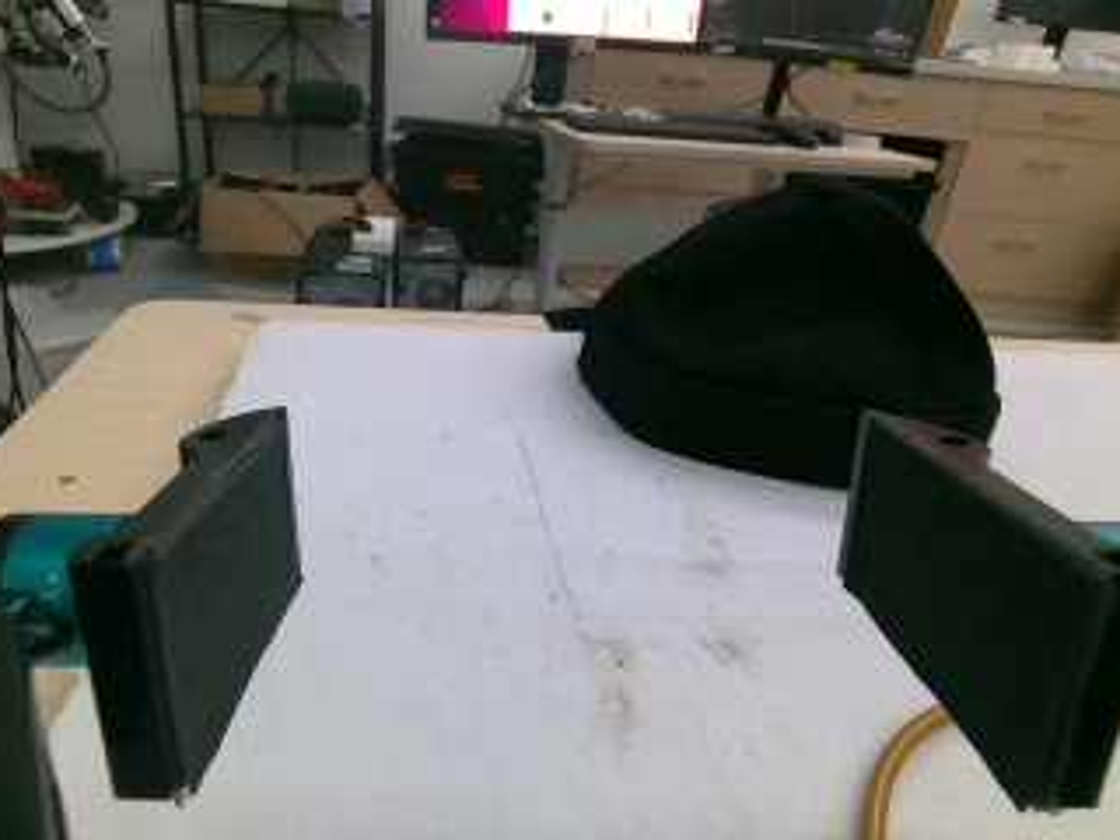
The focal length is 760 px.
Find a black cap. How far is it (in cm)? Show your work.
Location: (792, 323)
Edge pixels: (604, 401), (957, 289)
Size in the image = √((957 − 604)² + (401 − 289)²) = 370 px
True size ≈ 16.0 cm
Depth = focal length × true size ÷ size in the image = 760 × 16.0 ÷ 370 = 32.9 cm
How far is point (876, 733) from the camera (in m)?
0.21
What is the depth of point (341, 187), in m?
2.69
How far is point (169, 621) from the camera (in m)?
0.07
